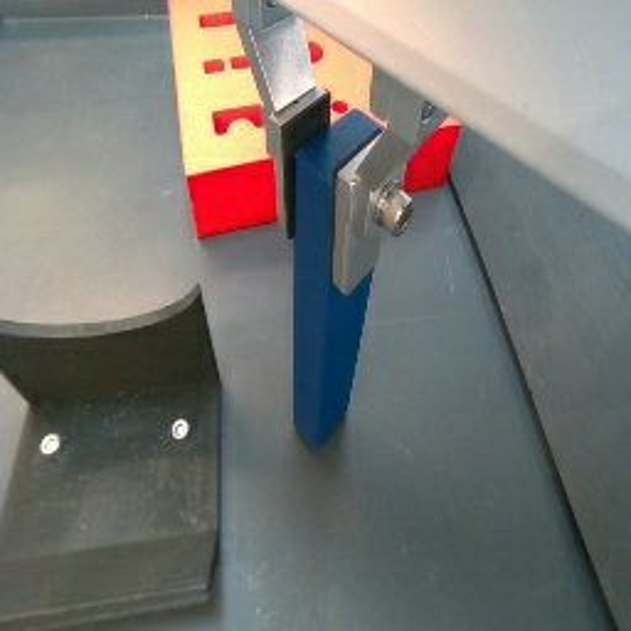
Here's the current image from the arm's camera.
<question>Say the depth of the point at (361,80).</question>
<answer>346 millimeters</answer>
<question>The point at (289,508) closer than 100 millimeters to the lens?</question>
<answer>no</answer>
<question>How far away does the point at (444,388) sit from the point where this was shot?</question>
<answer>265 millimeters</answer>
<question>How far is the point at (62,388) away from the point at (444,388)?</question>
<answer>247 millimeters</answer>
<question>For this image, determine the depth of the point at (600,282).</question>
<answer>242 millimeters</answer>
